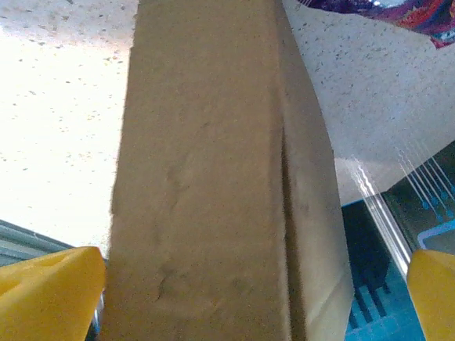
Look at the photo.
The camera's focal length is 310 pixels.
How long is a straight line from the fingertips to the purple packet? Answer in cm. 17.7 centimeters
